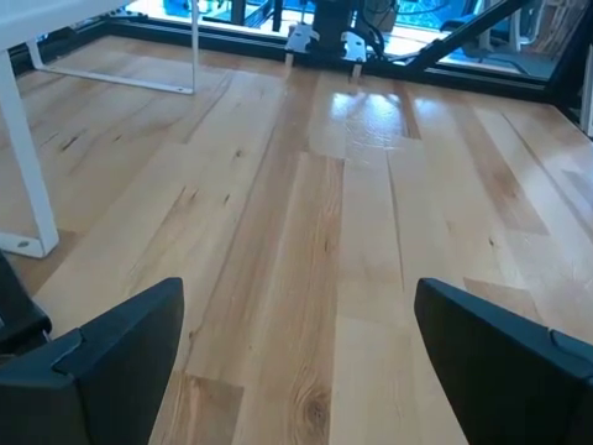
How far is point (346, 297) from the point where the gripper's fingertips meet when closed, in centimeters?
15.4

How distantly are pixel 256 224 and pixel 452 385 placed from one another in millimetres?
225

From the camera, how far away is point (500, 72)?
0.669m

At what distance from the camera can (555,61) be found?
66.0 cm

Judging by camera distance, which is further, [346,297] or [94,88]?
[94,88]

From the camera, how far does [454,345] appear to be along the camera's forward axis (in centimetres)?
9.1

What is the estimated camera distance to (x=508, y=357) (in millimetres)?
75

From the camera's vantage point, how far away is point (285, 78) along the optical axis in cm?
58.1

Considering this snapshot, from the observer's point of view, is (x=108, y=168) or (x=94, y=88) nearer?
(x=108, y=168)

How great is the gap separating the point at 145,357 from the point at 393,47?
2.289 ft

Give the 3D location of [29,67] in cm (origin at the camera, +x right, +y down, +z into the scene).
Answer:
(-34.0, -19.7, 48.5)

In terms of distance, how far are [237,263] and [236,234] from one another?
0.030 metres

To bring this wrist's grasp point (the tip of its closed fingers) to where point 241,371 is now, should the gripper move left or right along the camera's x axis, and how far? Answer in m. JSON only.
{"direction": "left", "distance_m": 0.032}

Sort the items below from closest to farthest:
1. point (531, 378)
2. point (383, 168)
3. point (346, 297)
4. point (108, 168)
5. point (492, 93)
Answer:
point (531, 378) < point (346, 297) < point (108, 168) < point (383, 168) < point (492, 93)

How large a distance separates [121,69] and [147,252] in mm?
371

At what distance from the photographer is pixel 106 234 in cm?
27.1

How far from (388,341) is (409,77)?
20.35 inches

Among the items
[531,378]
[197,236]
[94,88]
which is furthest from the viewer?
[94,88]

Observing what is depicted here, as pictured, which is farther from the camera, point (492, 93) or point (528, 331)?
point (492, 93)

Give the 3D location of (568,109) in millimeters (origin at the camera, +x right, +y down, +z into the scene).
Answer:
(403, -168, 618)

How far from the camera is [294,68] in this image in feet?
2.049

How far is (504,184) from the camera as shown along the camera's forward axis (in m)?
0.411

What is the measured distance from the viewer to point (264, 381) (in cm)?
20.4

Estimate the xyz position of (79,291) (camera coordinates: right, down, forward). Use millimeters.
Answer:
(-129, 41, 229)

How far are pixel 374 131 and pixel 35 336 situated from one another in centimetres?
39.3

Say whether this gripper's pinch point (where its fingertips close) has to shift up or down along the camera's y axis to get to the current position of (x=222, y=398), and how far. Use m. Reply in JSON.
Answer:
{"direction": "down", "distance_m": 0.066}

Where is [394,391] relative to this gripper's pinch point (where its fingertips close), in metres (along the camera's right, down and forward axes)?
(0.048, 0.068, 0.101)
